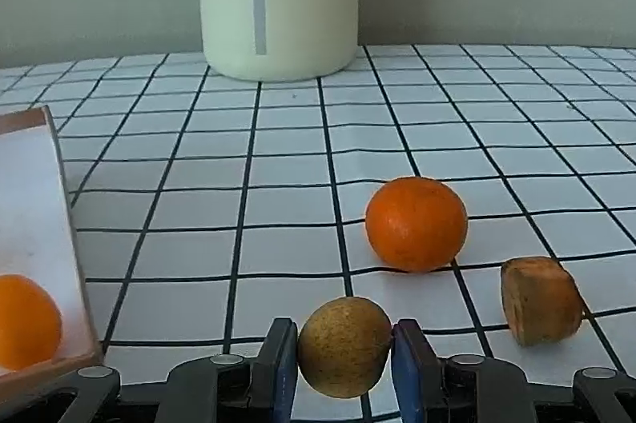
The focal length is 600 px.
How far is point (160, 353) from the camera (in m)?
0.21
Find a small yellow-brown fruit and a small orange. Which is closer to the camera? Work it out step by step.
Small yellow-brown fruit: pixel (344, 343), depth ≈ 13.3 cm
Small orange: pixel (415, 220), depth ≈ 23.3 cm
Compare the depths: 13.3 < 23.3
Answer: small yellow-brown fruit
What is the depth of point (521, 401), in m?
0.09
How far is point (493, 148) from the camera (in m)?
0.36
